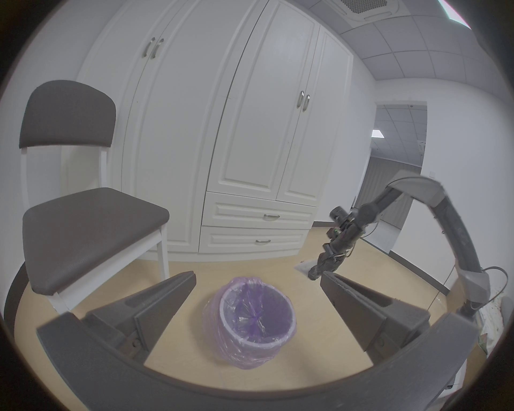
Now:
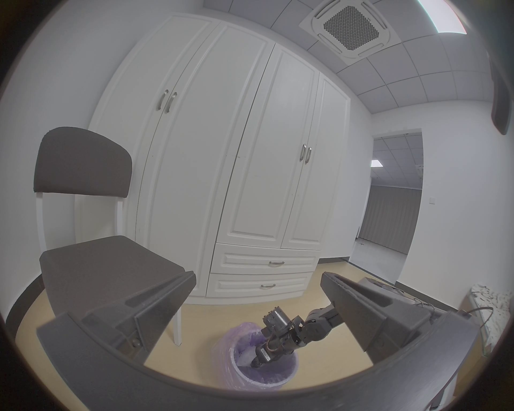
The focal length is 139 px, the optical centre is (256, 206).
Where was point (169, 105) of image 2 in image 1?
[155, 51]
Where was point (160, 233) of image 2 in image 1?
[146, 183]
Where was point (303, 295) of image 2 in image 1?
[299, 254]
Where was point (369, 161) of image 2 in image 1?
[370, 129]
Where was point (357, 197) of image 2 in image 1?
[356, 162]
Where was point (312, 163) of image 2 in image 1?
[310, 112]
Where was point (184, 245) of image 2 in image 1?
[172, 195]
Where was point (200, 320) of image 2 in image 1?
hidden
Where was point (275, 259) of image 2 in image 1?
[270, 211]
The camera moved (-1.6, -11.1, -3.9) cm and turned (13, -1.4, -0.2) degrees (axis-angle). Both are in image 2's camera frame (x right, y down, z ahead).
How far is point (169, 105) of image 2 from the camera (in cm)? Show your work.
In image 1: (155, 51)
Lens distortion: too large to triangulate
Estimated depth ≈ 48.2 cm
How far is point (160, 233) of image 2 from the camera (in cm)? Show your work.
In image 1: (146, 183)
Lens distortion: too large to triangulate
Estimated depth ≈ 56.9 cm
